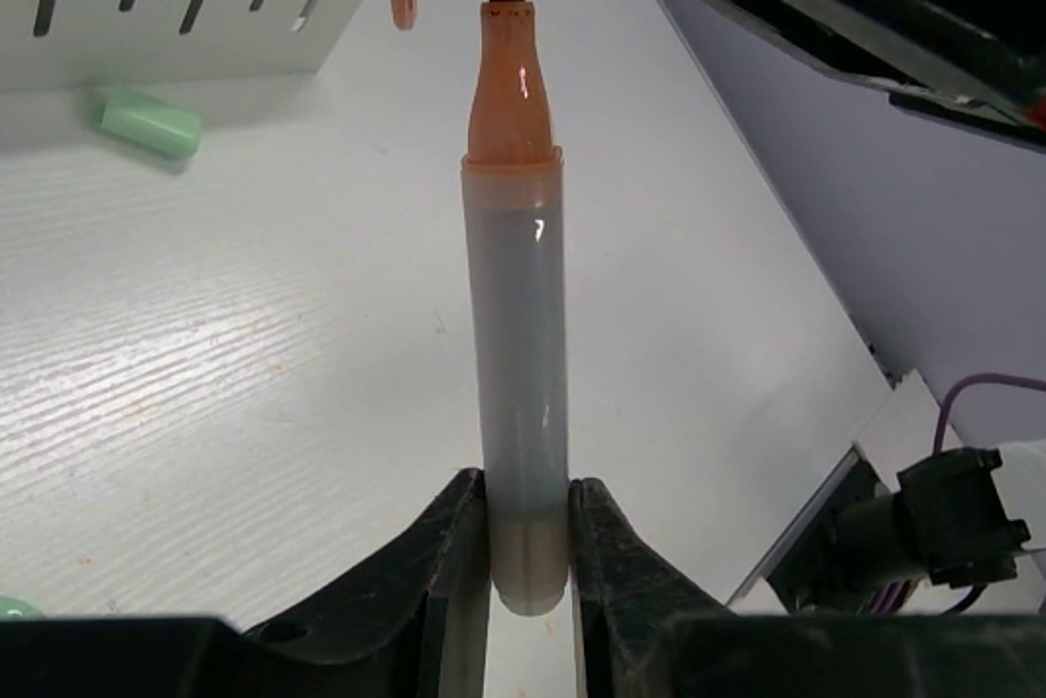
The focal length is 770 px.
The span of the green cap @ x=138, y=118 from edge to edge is 2.2 cm.
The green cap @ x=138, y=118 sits 34.5 cm from the camera.
